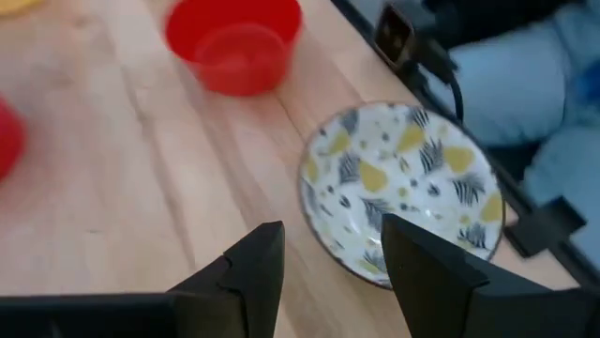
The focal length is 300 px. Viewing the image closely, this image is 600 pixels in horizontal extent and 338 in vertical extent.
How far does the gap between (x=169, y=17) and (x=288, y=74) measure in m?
0.114

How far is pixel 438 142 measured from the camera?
20.7 cm

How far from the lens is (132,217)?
0.226 m

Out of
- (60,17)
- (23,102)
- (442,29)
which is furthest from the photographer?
(60,17)

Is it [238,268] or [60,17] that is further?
[60,17]

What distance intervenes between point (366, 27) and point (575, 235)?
0.833ft

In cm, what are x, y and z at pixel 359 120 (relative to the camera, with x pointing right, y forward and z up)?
(4.0, 21.4, 3.6)

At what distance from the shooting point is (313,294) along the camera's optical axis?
201 millimetres

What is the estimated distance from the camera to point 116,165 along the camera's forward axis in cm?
24.6

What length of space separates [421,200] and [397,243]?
13.9 cm

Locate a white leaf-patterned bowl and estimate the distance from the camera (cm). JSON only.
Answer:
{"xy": [403, 188], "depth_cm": 22.5}

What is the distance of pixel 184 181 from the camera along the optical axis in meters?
0.239

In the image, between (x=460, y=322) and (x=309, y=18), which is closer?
(x=460, y=322)

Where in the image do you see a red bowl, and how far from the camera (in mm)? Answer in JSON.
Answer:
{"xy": [234, 47], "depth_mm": 305}

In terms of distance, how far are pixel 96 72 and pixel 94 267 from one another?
19.1 cm

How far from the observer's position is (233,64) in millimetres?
295

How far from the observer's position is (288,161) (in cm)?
24.6

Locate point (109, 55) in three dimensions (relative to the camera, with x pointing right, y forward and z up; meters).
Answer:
(-0.195, 0.304, 0.117)

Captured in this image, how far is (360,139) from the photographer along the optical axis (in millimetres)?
219
